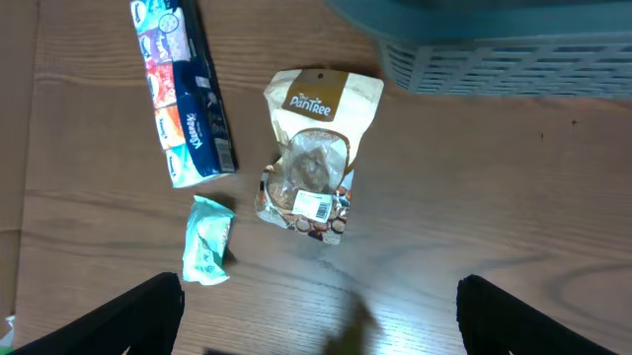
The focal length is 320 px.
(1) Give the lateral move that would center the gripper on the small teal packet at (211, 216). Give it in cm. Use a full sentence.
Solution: Relative to the jaws, the side-to-side position of the small teal packet at (211, 216) is 14.0 cm to the left.
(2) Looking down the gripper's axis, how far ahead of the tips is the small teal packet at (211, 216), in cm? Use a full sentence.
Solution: Depth-wise, along the approach, the small teal packet at (211, 216) lies in front of the fingers by 28.5 cm.
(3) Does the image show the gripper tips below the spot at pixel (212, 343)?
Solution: No.
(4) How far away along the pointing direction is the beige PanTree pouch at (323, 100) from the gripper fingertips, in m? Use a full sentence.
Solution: Only counting the approach direction, the beige PanTree pouch at (323, 100) is forward of the fingertip plane by 0.321 m.
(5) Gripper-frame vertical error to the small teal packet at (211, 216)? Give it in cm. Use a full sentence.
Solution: In the end effector's frame, the vertical correction needed to align with the small teal packet at (211, 216) is 15.9 cm down.
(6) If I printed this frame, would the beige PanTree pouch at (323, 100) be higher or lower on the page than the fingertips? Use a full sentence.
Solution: The beige PanTree pouch at (323, 100) is higher in the frame.
